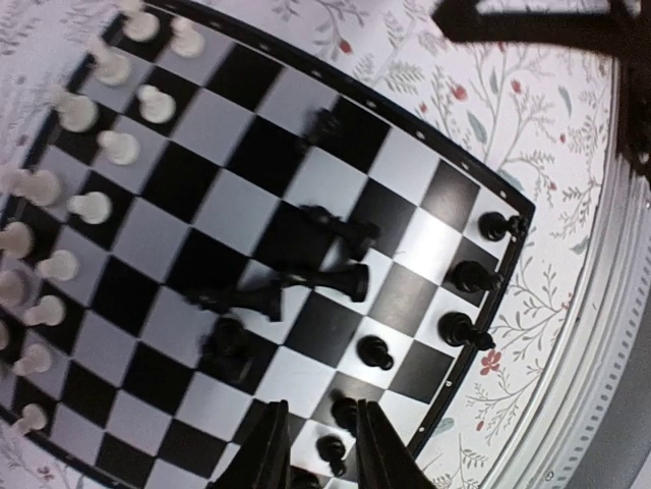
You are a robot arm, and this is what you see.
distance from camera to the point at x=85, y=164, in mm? Approximately 145 mm.
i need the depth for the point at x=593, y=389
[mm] Maybe 226 mm.
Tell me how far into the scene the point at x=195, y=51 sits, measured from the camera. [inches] The camera is 6.0 in from the point at x=195, y=51.
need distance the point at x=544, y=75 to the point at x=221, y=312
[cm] About 28.7 cm.
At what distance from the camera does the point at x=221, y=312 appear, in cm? 15.8 cm.
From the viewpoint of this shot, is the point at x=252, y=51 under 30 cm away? yes
